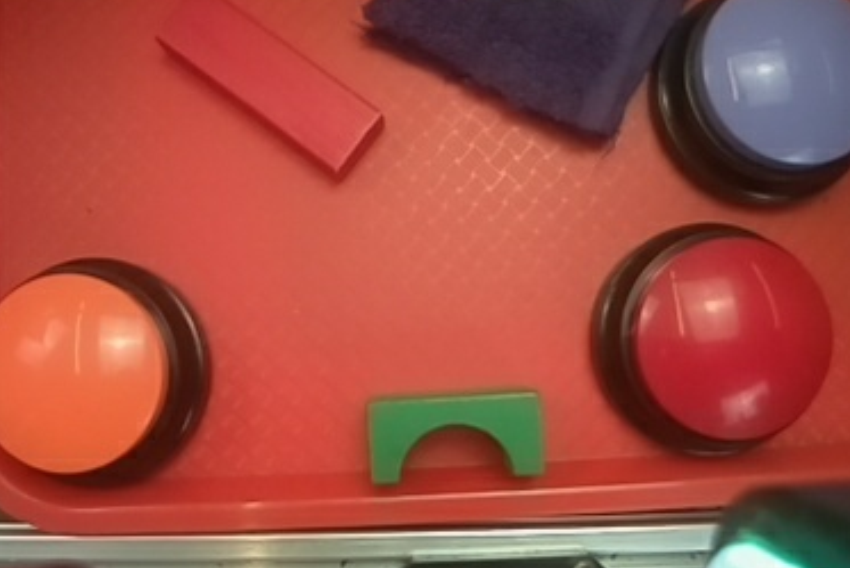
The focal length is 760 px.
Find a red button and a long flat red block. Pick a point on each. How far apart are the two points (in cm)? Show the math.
Red button: pixel (723, 334), depth ≈ 26.7 cm
Long flat red block: pixel (270, 76), depth ≈ 28.9 cm
Gap across the image ≈ 19.4 cm
Depth gap = 28.9 - 26.7 = 2.2 cm
Total distance = √(gap across the image² + depth gap²) = √(19.4² + 2.2²) = 19.5 cm
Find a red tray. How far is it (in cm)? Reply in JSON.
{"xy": [420, 311], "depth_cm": 29.5}
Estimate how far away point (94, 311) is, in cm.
27.0
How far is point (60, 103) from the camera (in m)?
0.300
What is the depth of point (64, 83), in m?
0.300
